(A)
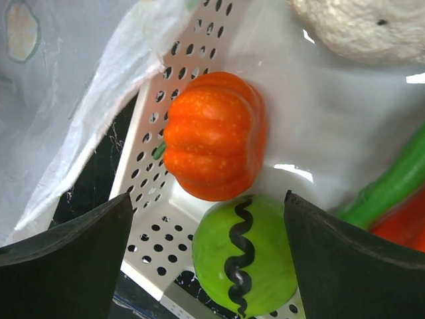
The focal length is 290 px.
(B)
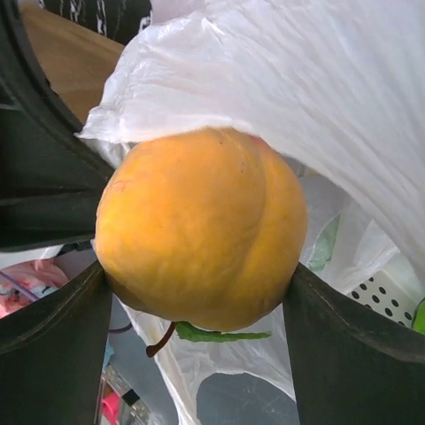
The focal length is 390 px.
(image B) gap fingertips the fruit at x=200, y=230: 4.0 cm
